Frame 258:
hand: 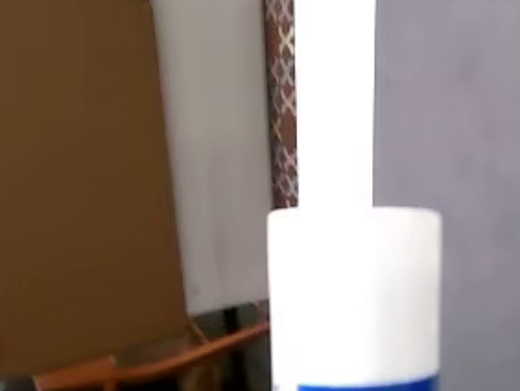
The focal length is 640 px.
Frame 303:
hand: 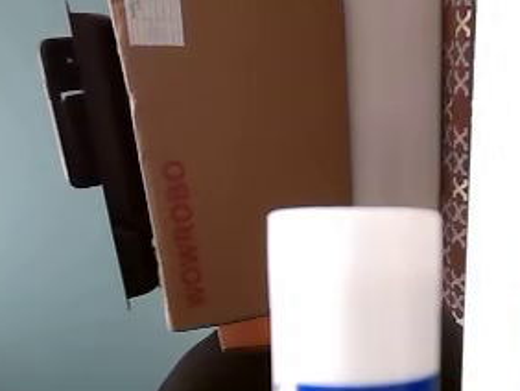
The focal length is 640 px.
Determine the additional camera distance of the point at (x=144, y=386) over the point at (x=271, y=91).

264.2 cm

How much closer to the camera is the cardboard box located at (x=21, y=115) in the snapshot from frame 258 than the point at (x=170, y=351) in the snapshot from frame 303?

266.1 cm

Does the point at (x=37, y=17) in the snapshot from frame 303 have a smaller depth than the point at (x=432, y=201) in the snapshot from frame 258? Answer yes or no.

No

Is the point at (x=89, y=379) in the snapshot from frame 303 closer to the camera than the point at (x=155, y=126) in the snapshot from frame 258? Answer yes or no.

No

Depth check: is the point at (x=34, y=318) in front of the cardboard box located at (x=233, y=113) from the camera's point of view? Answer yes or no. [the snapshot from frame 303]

No

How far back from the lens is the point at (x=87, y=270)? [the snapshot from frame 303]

303.1 cm

